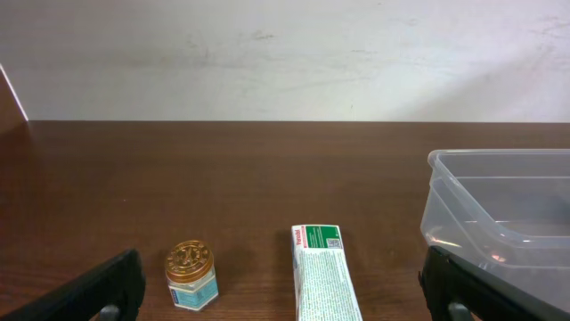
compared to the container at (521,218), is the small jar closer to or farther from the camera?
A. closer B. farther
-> A
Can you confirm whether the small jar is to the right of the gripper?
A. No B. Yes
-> A
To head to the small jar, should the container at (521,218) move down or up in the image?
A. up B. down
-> B
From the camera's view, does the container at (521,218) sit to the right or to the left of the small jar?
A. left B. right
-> B
